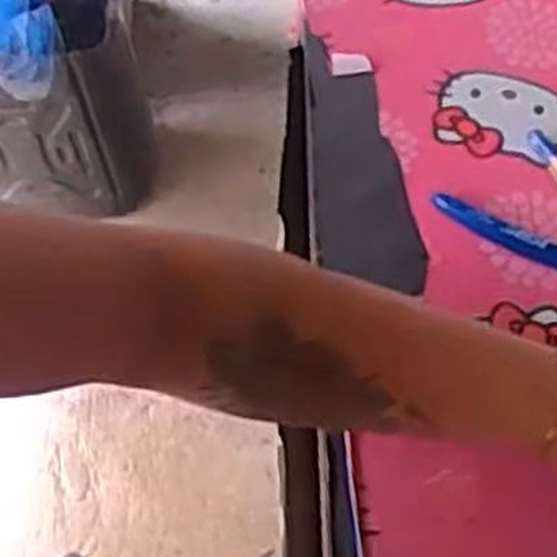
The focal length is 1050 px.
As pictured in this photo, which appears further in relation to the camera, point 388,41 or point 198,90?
point 198,90

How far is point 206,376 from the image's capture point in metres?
0.456

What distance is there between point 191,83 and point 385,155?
1.357m

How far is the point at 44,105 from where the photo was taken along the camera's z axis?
1.485 meters

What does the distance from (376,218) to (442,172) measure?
52mm

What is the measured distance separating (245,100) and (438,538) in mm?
1512

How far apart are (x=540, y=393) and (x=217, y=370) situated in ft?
0.449

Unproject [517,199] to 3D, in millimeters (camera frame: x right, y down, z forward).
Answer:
(136, -46, 614)

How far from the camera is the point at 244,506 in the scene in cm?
146.2

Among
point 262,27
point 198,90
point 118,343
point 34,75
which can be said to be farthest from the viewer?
point 262,27

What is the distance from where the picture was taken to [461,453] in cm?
52.1

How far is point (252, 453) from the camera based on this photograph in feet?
4.880

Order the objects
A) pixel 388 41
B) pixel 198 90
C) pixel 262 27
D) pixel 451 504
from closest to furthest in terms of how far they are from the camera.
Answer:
pixel 451 504
pixel 388 41
pixel 198 90
pixel 262 27

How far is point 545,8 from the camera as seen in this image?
712 mm

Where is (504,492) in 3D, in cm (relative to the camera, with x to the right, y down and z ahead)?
(10.5, 10.0, 51.1)

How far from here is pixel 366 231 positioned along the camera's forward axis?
1.997 feet

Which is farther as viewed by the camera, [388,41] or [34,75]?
[34,75]

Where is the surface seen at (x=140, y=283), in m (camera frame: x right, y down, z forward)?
(-0.057, 0.002, 0.428)

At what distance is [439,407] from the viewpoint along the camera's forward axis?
18.02 inches

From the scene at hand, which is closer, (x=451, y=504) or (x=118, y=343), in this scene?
(x=118, y=343)

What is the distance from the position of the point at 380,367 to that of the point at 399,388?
13 mm

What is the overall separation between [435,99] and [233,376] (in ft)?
0.930

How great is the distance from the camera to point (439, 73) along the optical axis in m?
0.674
